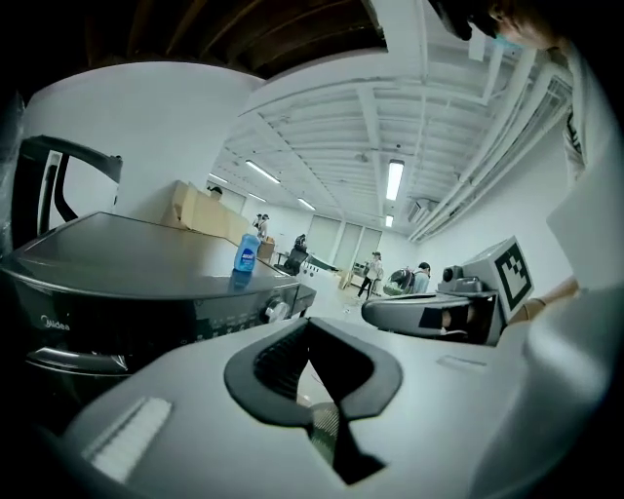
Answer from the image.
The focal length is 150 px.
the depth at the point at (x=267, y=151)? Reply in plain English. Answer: The distance from the camera to the point at (x=267, y=151) comes out to 2.81 metres.
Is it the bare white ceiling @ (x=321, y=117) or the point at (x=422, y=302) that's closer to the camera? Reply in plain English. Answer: Of the bare white ceiling @ (x=321, y=117) and the point at (x=422, y=302), the camera is closer to the point at (x=422, y=302).
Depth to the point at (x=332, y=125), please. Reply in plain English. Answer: The point at (x=332, y=125) lies at roughly 1.73 metres from the camera.
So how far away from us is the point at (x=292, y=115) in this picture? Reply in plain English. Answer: From the lens, the point at (x=292, y=115) is about 1.70 metres away.
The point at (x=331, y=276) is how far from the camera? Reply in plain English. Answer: Measured from the camera, the point at (x=331, y=276) is 3.54 metres away.
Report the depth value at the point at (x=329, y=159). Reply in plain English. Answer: The z-distance from the camera to the point at (x=329, y=159) is 2.63 metres.
